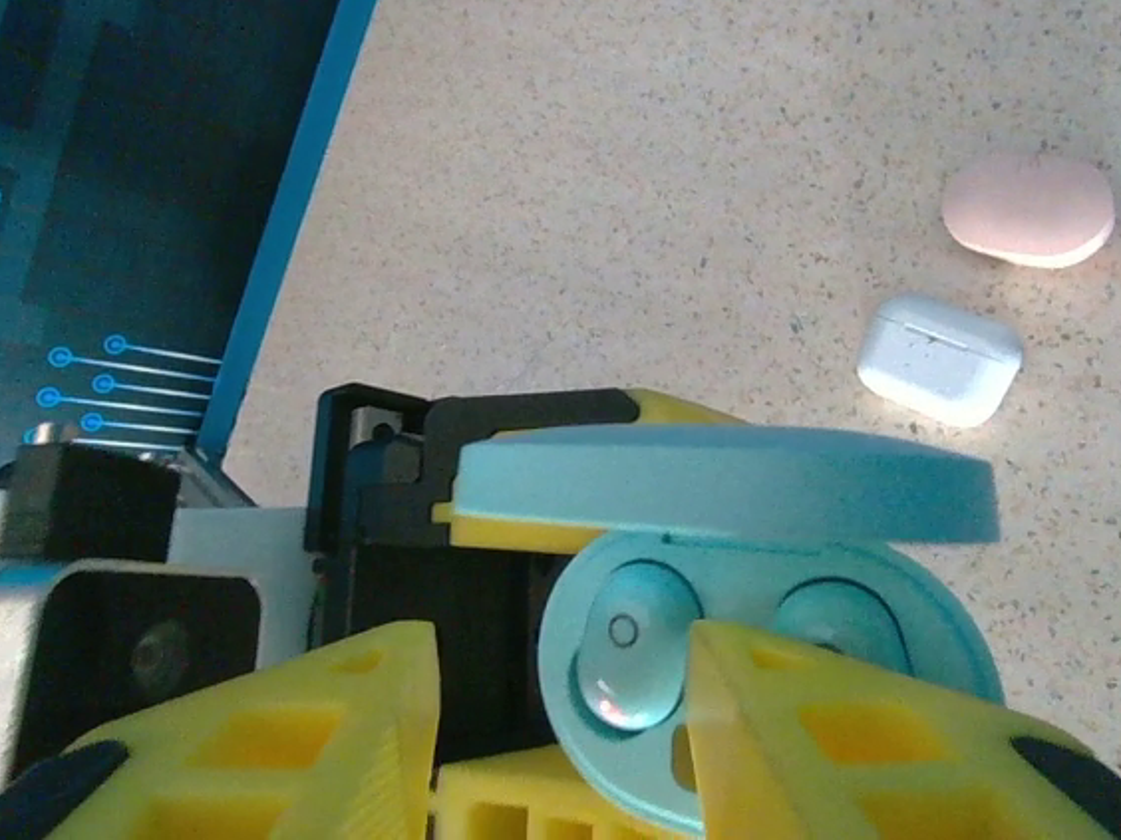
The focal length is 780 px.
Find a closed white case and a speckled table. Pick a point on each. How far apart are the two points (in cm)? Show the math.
Closed white case: at (939, 358), depth ≈ 31.2 cm
Speckled table: at (706, 86), depth ≈ 42.8 cm
Gap in the image plane ≈ 16.8 cm
Depth gap = 42.8 − 31.2 = 11.6 cm
Total distance = √(gap in the image plane² + depth gap²) = √(16.8² + 11.6²) = 20.4 cm
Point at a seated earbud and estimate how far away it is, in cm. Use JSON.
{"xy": [631, 668], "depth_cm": 10.5}
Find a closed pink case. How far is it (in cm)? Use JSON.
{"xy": [1028, 207], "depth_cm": 29.5}
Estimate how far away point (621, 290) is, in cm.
44.4
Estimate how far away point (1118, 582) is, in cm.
28.1
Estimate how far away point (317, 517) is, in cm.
15.3
